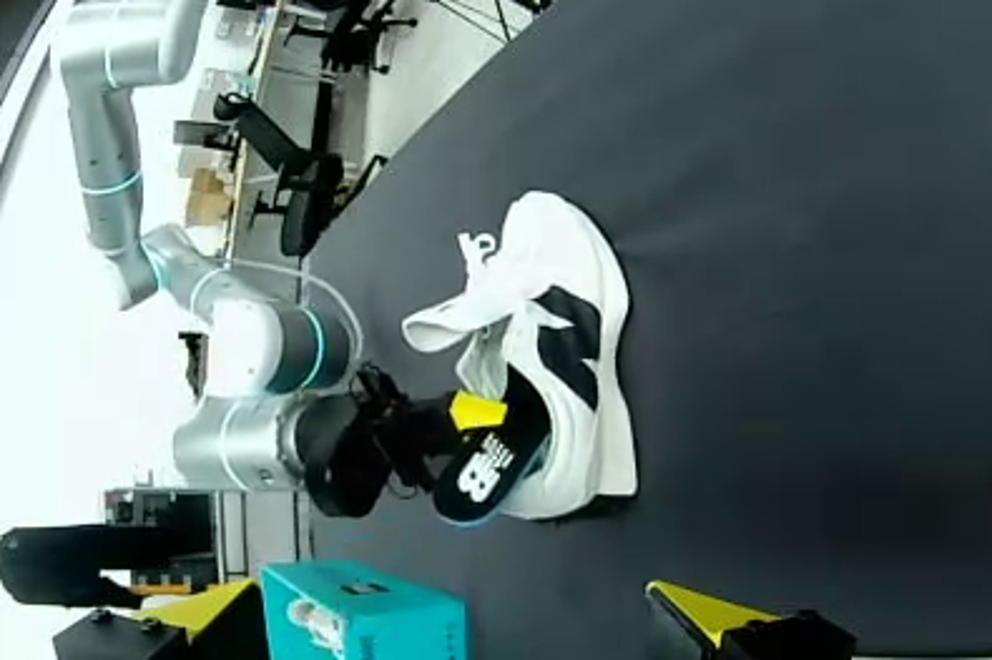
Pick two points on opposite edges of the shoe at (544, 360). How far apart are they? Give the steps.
Physical size ≈ 25.4 cm
Endpoints: (476, 236), (619, 495)
Apparent size = sqrt((619 - 476)^2 + (495 - 236)^2) = 296 px
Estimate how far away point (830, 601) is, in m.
0.26
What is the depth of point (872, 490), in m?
0.24
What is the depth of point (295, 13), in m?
3.21
